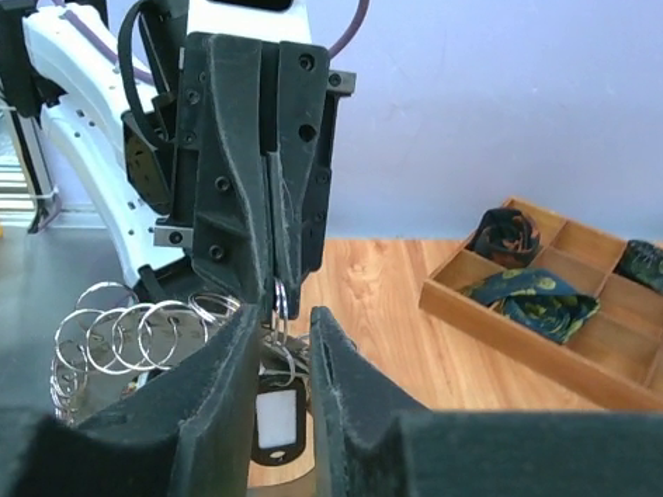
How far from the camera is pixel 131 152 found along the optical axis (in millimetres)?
370

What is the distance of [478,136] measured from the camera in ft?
2.621

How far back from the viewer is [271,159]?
0.682 feet

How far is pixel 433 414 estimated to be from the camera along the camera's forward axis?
34mm

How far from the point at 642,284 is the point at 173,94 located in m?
0.628

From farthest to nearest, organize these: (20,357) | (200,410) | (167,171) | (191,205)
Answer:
1. (20,357)
2. (167,171)
3. (191,205)
4. (200,410)

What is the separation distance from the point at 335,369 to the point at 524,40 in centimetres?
72.8

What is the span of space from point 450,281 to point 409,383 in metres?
0.165

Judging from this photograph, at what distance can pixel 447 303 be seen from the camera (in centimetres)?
67.6

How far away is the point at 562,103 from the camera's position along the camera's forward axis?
2.536ft

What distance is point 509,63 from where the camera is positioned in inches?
28.86

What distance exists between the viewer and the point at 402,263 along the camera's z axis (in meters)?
0.778

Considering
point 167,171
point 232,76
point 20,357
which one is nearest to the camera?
point 232,76

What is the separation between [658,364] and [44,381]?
681 millimetres

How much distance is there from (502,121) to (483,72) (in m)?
0.082

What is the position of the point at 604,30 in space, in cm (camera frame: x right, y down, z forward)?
(35.1, -28.1, 71.3)

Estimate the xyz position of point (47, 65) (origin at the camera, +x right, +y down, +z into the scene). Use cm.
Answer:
(-24.7, -15.9, 46.0)

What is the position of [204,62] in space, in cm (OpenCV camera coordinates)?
(-5.3, -7.8, 22.5)

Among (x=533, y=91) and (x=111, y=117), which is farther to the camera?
(x=533, y=91)

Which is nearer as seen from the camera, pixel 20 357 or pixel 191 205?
pixel 191 205

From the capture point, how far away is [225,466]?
3.47 inches

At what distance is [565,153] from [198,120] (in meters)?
0.723

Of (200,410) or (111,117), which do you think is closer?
(200,410)
